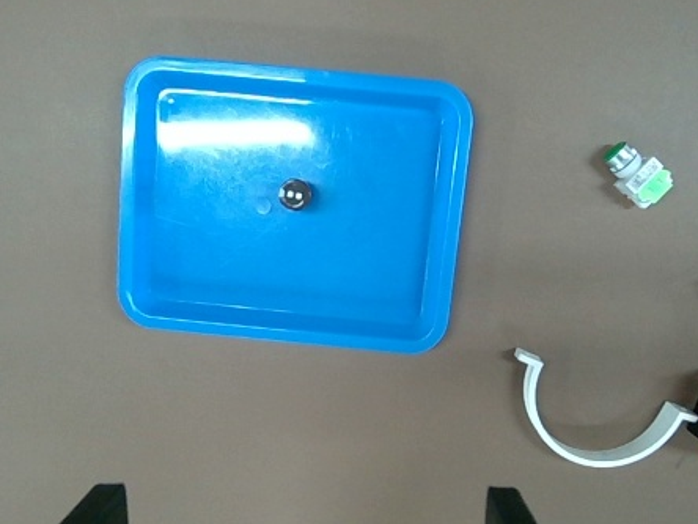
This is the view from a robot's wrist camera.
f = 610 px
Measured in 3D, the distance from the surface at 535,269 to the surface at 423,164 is 15.7 centimeters.
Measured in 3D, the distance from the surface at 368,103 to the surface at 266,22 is 12.5 centimeters.
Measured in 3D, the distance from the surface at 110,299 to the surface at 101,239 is 6.3 centimeters.
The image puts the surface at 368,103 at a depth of 60.2 centimeters.
